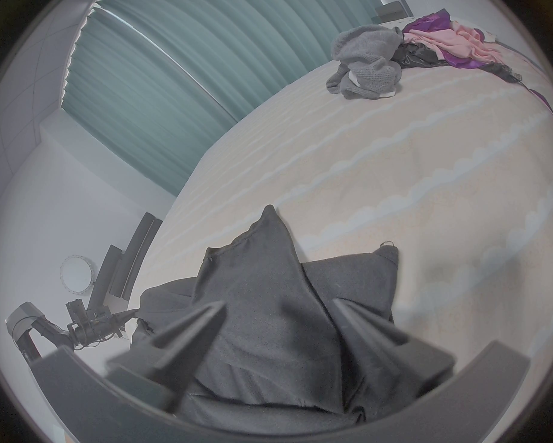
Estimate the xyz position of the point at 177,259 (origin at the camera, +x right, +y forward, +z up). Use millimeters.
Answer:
(-242, 337, -92)

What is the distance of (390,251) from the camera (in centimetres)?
9.1

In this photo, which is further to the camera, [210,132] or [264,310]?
[210,132]

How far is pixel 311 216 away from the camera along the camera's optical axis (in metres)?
0.159

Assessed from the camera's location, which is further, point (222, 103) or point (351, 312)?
point (222, 103)

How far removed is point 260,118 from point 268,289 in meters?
0.708

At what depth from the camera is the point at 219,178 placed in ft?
1.477

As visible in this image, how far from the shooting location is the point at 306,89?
0.470 meters

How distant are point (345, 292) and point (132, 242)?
2.428 meters

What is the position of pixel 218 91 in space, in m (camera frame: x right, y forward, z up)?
(-0.523, 1.120, 1.180)

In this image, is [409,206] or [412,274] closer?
[412,274]

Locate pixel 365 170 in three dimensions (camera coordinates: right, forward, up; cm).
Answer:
(9.3, 14.5, 5.3)

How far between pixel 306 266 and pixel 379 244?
61 mm

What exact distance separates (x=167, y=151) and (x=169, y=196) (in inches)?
31.20

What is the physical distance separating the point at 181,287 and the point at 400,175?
1.189 feet

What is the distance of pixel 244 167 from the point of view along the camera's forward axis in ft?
1.188

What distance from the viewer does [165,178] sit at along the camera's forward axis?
1.983m

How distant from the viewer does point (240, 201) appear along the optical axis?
275mm

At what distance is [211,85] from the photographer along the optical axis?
1.069 metres

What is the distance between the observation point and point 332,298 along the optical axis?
101 millimetres

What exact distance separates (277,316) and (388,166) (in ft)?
0.564

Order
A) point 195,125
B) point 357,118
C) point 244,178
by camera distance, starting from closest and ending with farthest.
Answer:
point 357,118 < point 244,178 < point 195,125

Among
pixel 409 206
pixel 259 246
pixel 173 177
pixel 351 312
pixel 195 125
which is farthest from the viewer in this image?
pixel 173 177
